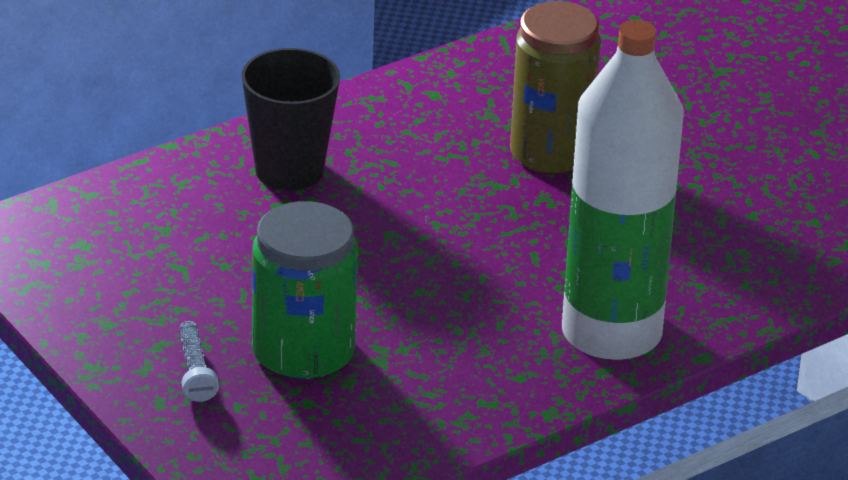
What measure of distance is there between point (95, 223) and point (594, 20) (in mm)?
486

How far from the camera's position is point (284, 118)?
3162 mm

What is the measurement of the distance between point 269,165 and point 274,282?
281 millimetres

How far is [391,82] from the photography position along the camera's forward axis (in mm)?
3370

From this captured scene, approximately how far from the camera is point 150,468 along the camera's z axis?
2.91 m

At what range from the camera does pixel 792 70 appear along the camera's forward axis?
11.188 ft

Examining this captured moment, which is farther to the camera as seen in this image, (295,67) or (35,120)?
(35,120)

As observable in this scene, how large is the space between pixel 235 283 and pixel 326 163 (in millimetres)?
200

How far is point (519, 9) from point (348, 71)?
0.37 metres

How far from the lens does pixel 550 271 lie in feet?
10.30

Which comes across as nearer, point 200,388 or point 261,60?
point 200,388

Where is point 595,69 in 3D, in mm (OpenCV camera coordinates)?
(156, -155, 3208)

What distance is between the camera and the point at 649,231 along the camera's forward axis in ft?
9.74

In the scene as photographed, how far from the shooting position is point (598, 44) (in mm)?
3202

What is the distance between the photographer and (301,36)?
485.9 centimetres

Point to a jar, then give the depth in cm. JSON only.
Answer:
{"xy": [304, 290], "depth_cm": 294.3}

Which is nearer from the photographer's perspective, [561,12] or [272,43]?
[561,12]

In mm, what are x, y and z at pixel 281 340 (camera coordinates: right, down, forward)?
(-120, 85, 2980)

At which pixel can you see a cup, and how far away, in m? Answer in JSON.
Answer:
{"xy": [290, 115], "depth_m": 3.159}
